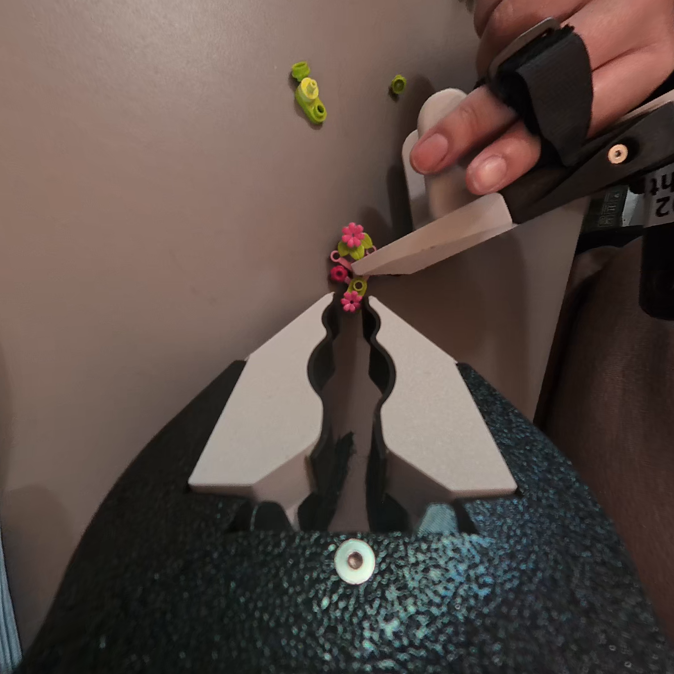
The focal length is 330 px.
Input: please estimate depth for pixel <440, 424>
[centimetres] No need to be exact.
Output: 8cm
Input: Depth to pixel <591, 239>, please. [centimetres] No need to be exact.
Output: 35cm
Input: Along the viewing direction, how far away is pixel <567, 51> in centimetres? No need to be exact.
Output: 10cm
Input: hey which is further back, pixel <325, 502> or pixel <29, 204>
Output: pixel <325, 502>
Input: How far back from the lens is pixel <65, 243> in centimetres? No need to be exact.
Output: 10cm
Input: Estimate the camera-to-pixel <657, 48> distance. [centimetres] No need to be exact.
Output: 11cm
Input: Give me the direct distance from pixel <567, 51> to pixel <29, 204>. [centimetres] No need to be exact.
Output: 17cm
